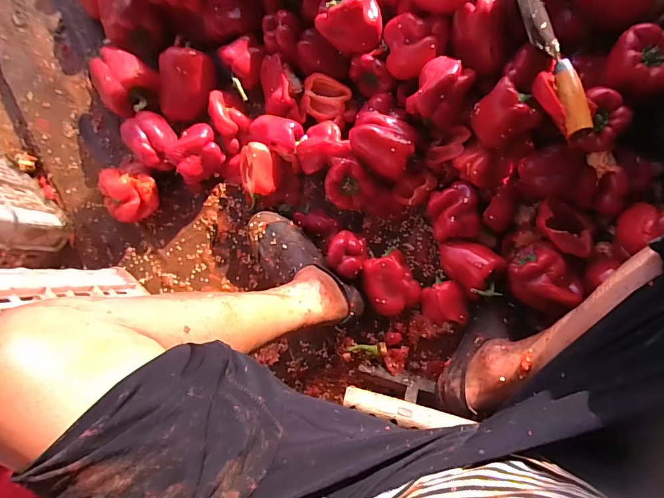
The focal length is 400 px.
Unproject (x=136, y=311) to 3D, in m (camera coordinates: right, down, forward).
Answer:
(-0.173, 0.056, 0.378)

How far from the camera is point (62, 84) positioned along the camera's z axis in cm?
79.0

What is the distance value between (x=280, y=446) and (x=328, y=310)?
0.23 metres

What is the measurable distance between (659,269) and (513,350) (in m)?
0.19

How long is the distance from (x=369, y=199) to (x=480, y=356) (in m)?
0.29

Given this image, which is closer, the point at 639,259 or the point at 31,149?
the point at 639,259

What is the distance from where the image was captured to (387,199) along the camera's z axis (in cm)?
64.3

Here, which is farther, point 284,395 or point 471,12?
point 471,12

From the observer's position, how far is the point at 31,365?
291 mm

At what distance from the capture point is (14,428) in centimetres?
29.0

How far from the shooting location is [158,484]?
313mm

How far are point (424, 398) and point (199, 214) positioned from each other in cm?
49.2

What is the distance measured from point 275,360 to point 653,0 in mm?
742

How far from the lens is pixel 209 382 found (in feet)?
1.13

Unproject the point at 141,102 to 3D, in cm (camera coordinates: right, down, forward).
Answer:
(-31.7, -24.7, 70.7)

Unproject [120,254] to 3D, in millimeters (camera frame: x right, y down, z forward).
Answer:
(-368, 10, 744)

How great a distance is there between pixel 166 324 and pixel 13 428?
0.12 m

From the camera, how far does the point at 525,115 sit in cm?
48.7

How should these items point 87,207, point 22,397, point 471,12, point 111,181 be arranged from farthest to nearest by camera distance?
point 87,207 > point 111,181 > point 471,12 > point 22,397

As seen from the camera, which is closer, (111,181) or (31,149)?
(111,181)

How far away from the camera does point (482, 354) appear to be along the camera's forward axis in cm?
52.2

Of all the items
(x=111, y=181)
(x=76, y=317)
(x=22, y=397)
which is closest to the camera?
(x=22, y=397)

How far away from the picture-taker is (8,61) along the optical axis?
2.673ft
